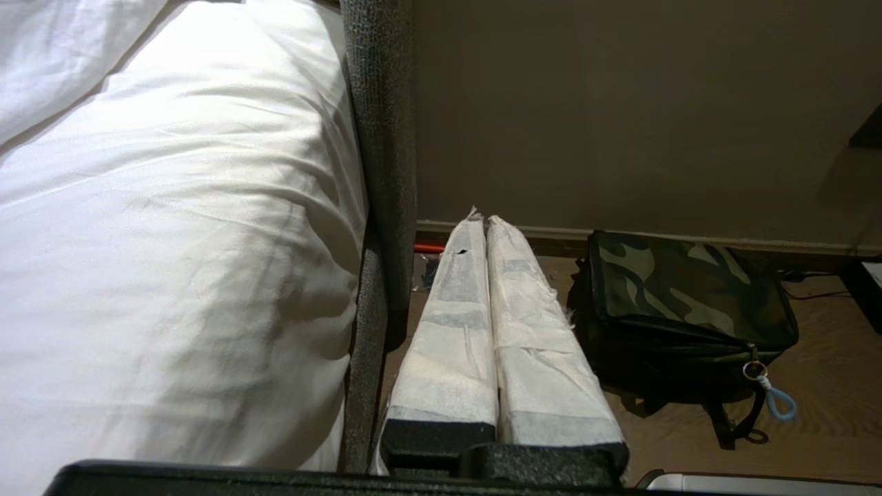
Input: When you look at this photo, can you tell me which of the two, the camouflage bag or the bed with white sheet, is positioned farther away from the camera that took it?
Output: camouflage bag
